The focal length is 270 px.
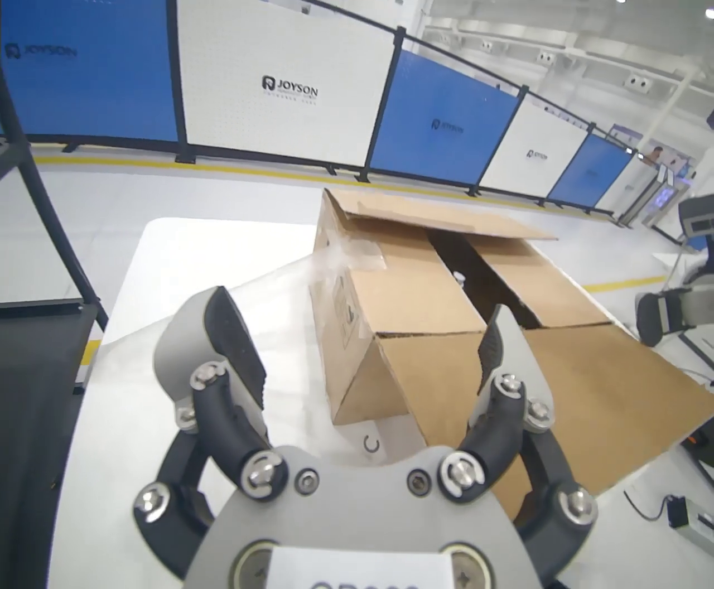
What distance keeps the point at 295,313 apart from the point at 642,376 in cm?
39.9

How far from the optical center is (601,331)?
266mm

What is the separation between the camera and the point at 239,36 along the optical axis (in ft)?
5.22

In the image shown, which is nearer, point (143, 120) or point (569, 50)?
point (143, 120)

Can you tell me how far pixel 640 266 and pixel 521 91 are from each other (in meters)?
2.69

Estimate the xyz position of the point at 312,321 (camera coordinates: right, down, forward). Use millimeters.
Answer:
(-75, 40, 389)

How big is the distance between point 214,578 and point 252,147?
2527 millimetres

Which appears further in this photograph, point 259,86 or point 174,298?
point 259,86

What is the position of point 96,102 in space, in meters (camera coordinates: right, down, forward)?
(-1.725, -1.230, 1.538)

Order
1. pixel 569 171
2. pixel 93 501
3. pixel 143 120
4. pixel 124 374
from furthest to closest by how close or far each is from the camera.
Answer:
pixel 569 171 > pixel 143 120 > pixel 124 374 > pixel 93 501

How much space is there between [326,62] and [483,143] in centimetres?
182.6

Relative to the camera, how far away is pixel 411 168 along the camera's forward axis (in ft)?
8.94

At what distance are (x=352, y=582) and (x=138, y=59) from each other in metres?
2.50

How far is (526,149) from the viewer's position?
3.03 metres

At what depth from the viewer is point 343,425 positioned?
297mm

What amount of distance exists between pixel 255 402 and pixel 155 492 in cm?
3.4

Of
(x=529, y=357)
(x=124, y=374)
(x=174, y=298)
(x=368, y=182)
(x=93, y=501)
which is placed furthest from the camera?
(x=368, y=182)

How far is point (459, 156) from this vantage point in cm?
281.8

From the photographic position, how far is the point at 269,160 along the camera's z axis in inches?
86.42

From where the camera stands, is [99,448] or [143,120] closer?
[99,448]

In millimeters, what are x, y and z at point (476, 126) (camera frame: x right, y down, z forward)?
(1127, -1704, 2636)

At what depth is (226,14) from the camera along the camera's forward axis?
1.49 meters

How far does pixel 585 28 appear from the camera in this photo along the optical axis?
137.54 inches
